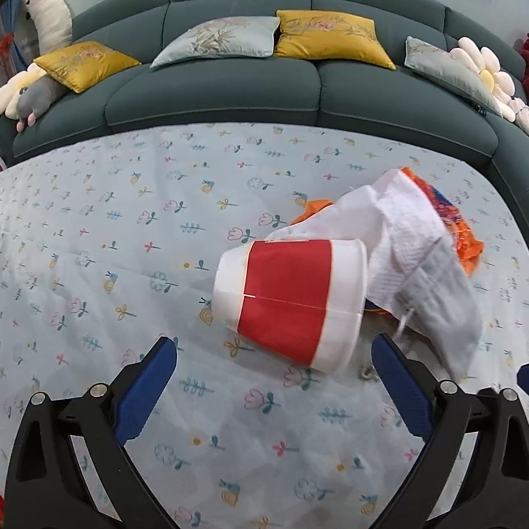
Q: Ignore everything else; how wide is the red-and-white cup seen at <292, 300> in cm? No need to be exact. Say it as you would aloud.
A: Nine centimetres.
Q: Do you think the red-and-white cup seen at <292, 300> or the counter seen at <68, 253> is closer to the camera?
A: The red-and-white cup.
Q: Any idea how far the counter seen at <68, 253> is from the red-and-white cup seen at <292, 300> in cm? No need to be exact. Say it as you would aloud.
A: Twenty-four centimetres.
